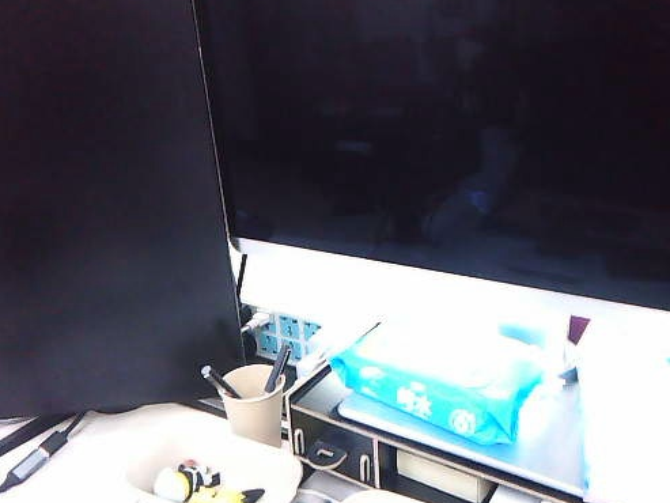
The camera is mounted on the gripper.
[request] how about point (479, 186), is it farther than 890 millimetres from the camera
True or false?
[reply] false
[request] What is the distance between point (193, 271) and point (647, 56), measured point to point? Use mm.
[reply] 498 millimetres
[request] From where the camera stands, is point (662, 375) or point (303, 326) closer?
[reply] point (662, 375)
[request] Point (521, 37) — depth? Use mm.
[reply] 465 millimetres
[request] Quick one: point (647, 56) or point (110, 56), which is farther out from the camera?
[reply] point (110, 56)
